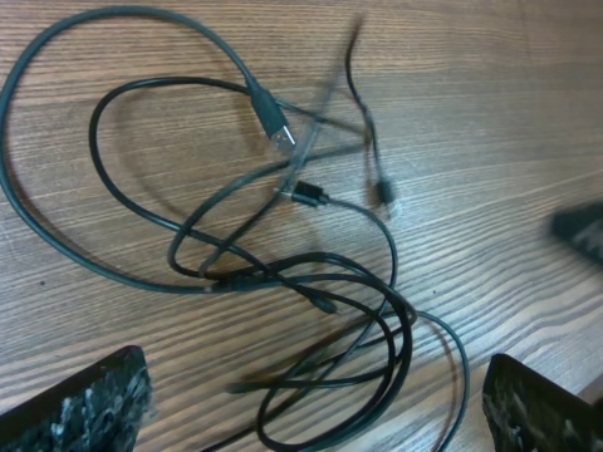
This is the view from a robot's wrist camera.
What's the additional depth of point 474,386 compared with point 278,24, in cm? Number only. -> 5.1
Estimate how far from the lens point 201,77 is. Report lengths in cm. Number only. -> 24.7
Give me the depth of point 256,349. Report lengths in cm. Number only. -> 24.8
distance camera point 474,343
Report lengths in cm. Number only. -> 32.7
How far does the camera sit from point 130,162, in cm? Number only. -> 22.6
